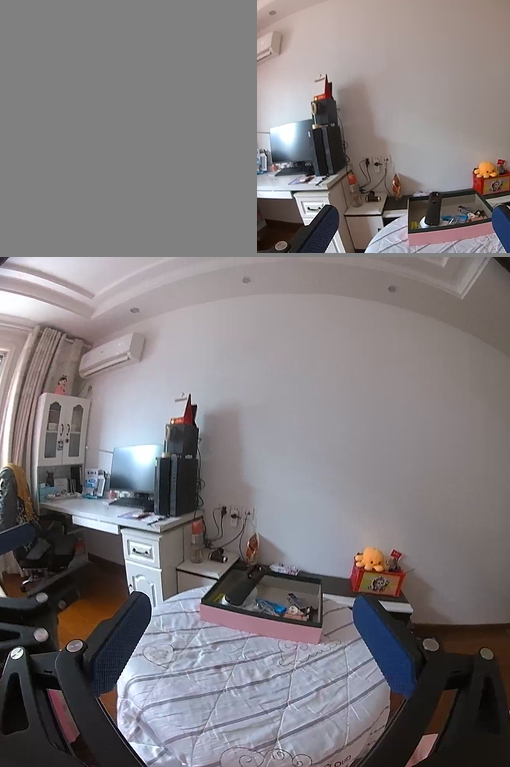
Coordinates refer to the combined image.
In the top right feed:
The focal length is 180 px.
- Relative to the spot at pixel (326, 225), how far back does the spot at pixel (265, 114) sit? In metres, please.
- 1.72 m, approximately.
- Tell me how far it is between the pink box at (450, 236) and the spot at pixel (326, 225). In metres, please.
- My estimate is 0.47 m.
- how far away is the pink box at (450, 236) from the camera in this shot
In metres, please.
- Close to 0.42 m.
